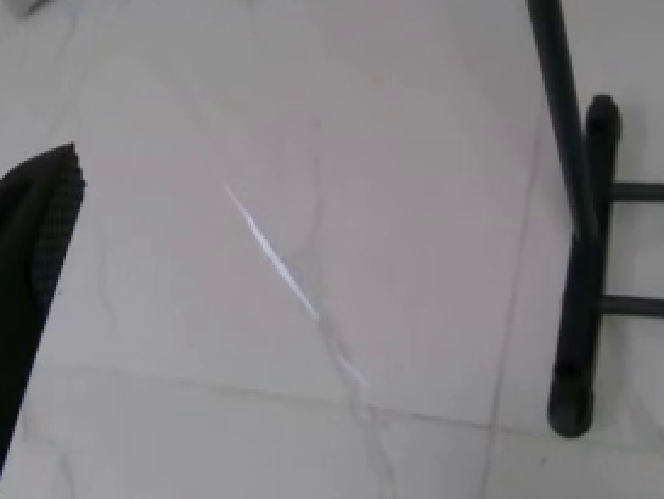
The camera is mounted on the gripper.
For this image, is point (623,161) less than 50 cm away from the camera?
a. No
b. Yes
a.
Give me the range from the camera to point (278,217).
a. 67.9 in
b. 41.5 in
b.
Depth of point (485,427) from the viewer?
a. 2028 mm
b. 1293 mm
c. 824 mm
c.
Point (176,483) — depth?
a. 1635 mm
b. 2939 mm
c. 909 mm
c.
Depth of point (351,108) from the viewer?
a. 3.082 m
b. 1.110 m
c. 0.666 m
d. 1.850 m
b.
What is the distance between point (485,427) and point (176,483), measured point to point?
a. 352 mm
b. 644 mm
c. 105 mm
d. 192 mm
a.
